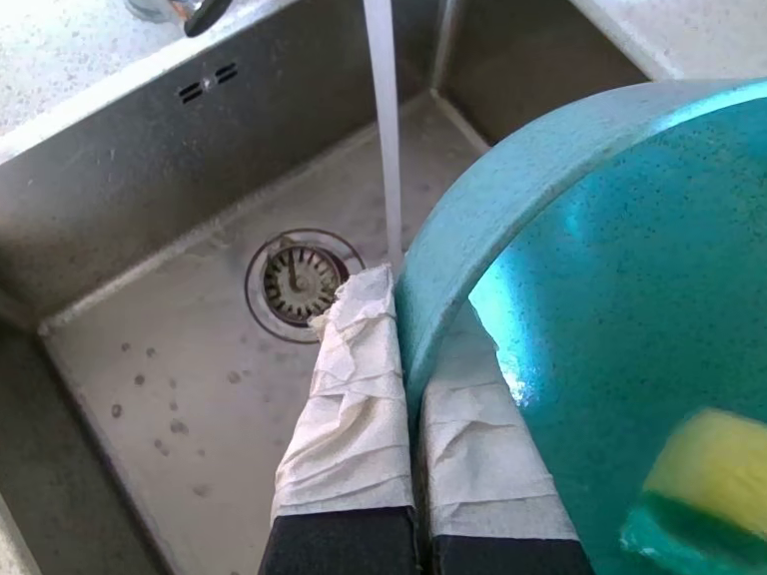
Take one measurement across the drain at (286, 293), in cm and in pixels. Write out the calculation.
Real span ≈ 11.5 cm
Endpoints: (263, 329), (329, 231)
Apparent span = √((329 - 263)² + (329 - 231)²) = 118 px
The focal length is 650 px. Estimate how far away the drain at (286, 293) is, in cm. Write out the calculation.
Distance = focal length · real span / apparent span = 650 · 11.5 / 118 = 63.3 cm
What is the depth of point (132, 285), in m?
0.614
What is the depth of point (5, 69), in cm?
43.8
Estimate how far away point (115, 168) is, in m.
0.499
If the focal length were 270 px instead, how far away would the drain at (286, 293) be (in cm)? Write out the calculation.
Distance = focal length · real span / apparent span = 270 · 11.5 / 118 = 26.3 cm
